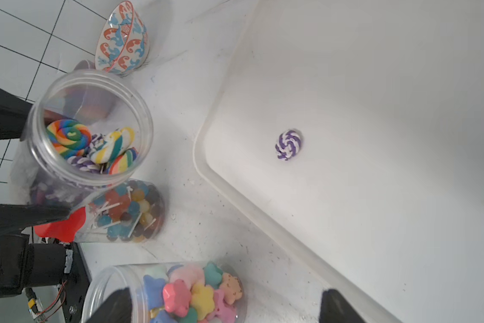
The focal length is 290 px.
The gripper's remaining advance to be level with the white tray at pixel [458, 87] is 122 mm.
The z-distance from the camera to the patterned bowl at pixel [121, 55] is 442 mm.
In the wrist camera image, pointing straight at the white tray requires the gripper to move up.
The side-to-side move that centers the gripper on the white tray is 153 mm right.
Relative to where the gripper currently aims, the patterned bowl lies 163 mm left and 2 mm up.
